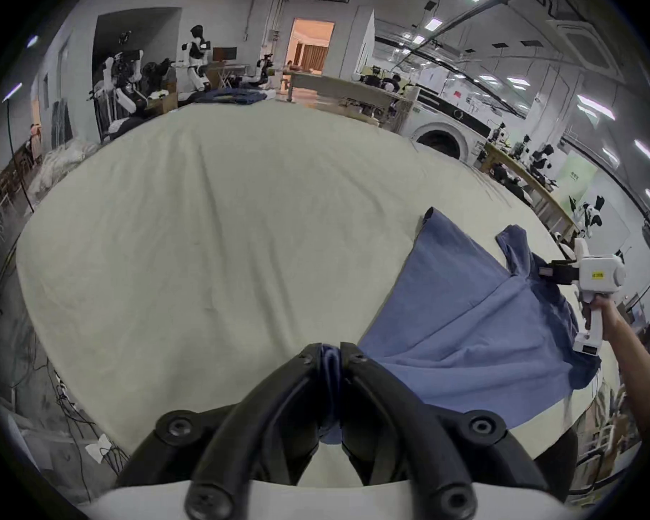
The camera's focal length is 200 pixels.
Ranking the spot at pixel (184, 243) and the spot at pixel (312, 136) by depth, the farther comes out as the spot at pixel (312, 136).
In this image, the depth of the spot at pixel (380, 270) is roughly 23cm.
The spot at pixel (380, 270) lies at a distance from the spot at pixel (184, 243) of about 22cm.
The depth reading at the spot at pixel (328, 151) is 41cm.
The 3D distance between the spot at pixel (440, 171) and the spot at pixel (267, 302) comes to 65cm.
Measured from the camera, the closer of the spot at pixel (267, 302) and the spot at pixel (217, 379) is the spot at pixel (217, 379).
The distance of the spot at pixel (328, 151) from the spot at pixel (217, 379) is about 45cm.
